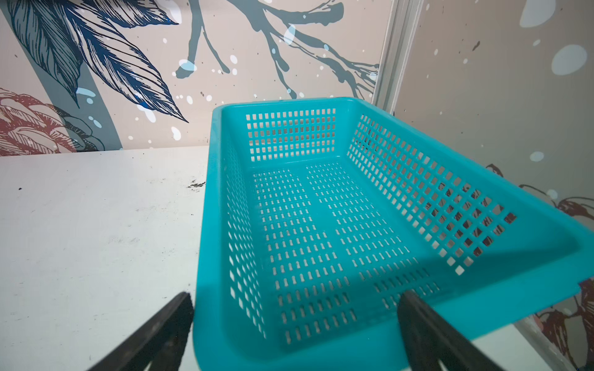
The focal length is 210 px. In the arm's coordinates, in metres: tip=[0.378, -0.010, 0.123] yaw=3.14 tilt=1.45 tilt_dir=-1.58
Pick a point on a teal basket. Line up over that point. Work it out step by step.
Teal basket: at (349, 213)
Spot straight below the gripper: below the picture
Error right in the picture ≈ 0.080 m
Error up in the picture ≈ 0.168 m
Picture right, in the arm's axes = (cos(yaw), sin(yaw)) = (cos(3.14), sin(3.14)) = (-1.000, 0.002)
Picture up, in the arm's axes = (-sin(yaw), cos(yaw)) = (-0.002, -1.000)
Move = error right * picture right + error up * picture up = 0.080 * (-1.000, 0.002) + 0.168 * (-0.002, -1.000) = (-0.080, -0.168) m
Target = tip + move = (0.378, -0.010) + (-0.080, -0.168) = (0.298, -0.178) m
Distance to move = sqrt((-0.080)^2 + (-0.168)^2) = 0.186 m
Lined up already (within 0.02 m)? 0.186 >= 0.02, so no
